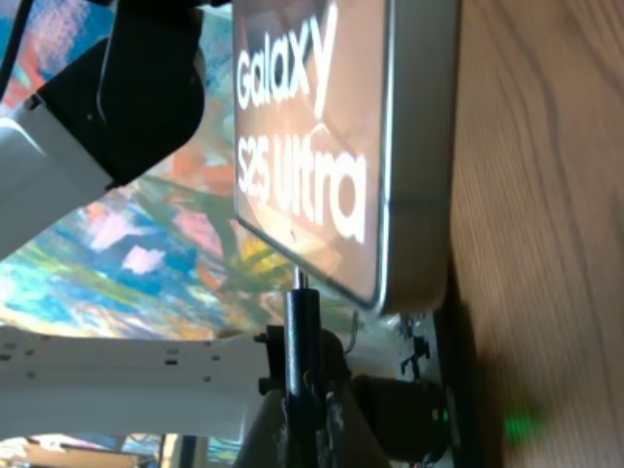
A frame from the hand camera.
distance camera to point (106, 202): 44 inches.
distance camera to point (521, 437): 14 inches.
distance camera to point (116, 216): 46 inches.
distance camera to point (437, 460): 15 inches.
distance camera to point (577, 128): 15 inches.
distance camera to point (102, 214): 46 inches.
